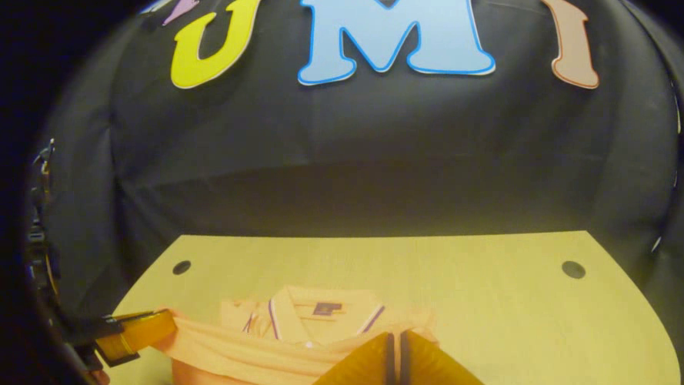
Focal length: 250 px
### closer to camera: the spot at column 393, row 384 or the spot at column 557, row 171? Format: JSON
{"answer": "spot at column 393, row 384"}

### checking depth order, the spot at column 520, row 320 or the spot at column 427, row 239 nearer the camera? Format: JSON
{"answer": "spot at column 520, row 320"}

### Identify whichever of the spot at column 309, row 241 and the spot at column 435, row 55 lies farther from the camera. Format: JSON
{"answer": "spot at column 309, row 241"}

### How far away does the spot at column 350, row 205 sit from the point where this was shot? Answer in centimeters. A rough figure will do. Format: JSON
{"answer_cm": 49}

